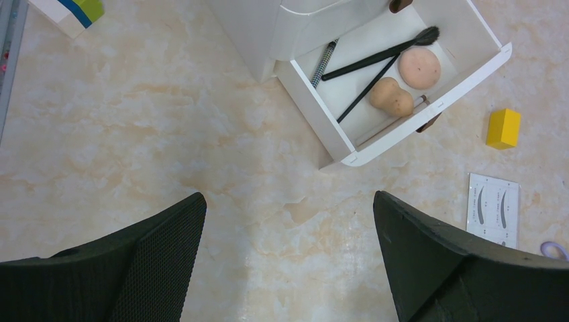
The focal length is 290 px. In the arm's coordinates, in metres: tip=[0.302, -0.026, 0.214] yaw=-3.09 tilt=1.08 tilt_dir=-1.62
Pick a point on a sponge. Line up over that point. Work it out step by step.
Sponge: pixel (392, 97)
Where the gripper would land: (257, 210)
Offset right in the picture ≈ 0.150 m
Offset up in the picture ≈ 0.128 m
Picture right, in the arm's axes = (cos(yaw), sin(yaw)) = (cos(-3.09), sin(-3.09)) = (-0.999, -0.052)
Picture up, in the arm's axes = (-sin(yaw), cos(yaw)) = (0.052, -0.999)
Move = offset right × picture right + offset up × picture up = 0.150 × (-0.999, -0.052) + 0.128 × (0.052, -0.999) = (-0.143, -0.136) m
Target = tip + move = (0.302, -0.026) + (-0.143, -0.136) = (0.159, -0.162) m
Length of the move = √((-0.143)² + (-0.136)²) = 0.197 m
Lined up before the move (within 0.02 m)? 0.197 ≥ 0.02, so no
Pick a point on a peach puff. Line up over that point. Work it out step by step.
Peach puff: pixel (419, 66)
Where the gripper would land: (257, 210)
Offset right in the picture ≈ 0.206 m
Offset up in the picture ≈ 0.186 m
Picture right, in the arm's axes = (cos(yaw), sin(yaw)) = (cos(-3.09), sin(-3.09)) = (-0.999, -0.052)
Picture up, in the arm's axes = (-sin(yaw), cos(yaw)) = (0.052, -0.999)
Move = offset right × picture right + offset up × picture up = 0.206 × (-0.999, -0.052) + 0.186 × (0.052, -0.999) = (-0.196, -0.197) m
Target = tip + move = (0.302, -0.026) + (-0.196, -0.197) = (0.106, -0.223) m
Length of the move = √((-0.196)² + (-0.197)²) = 0.278 m
Lined up before the move (within 0.02 m)? 0.278 ≥ 0.02, so no
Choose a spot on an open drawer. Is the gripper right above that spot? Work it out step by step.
Open drawer: pixel (429, 107)
Where the gripper would land: (257, 210)
Offset right in the picture ≈ 0.178 m
Offset up in the picture ≈ 0.108 m
Picture right, in the arm's axes = (cos(yaw), sin(yaw)) = (cos(-3.09), sin(-3.09)) = (-0.999, -0.052)
Picture up, in the arm's axes = (-sin(yaw), cos(yaw)) = (0.052, -0.999)
Move = offset right × picture right + offset up × picture up = 0.178 × (-0.999, -0.052) + 0.108 × (0.052, -0.999) = (-0.172, -0.117) m
Target = tip + move = (0.302, -0.026) + (-0.172, -0.117) = (0.130, -0.143) m
Length of the move = √((-0.172)² + (-0.117)²) = 0.208 m
Lined up (within 0.02 m)? 0.208 ≥ 0.02, so no
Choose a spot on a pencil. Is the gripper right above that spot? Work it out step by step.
Pencil: pixel (324, 62)
Where the gripper would land: (257, 210)
Offset right in the picture ≈ 0.078 m
Offset up in the picture ≈ 0.183 m
Picture right, in the arm's axes = (cos(yaw), sin(yaw)) = (cos(-3.09), sin(-3.09)) = (-0.999, -0.052)
Picture up, in the arm's axes = (-sin(yaw), cos(yaw)) = (0.052, -0.999)
Move = offset right × picture right + offset up × picture up = 0.078 × (-0.999, -0.052) + 0.183 × (0.052, -0.999) = (-0.068, -0.187) m
Target = tip + move = (0.302, -0.026) + (-0.068, -0.187) = (0.234, -0.213) m
Length of the move = √((-0.068)² + (-0.187)²) = 0.199 m
Lined up (within 0.02 m)? 0.199 ≥ 0.02, so no
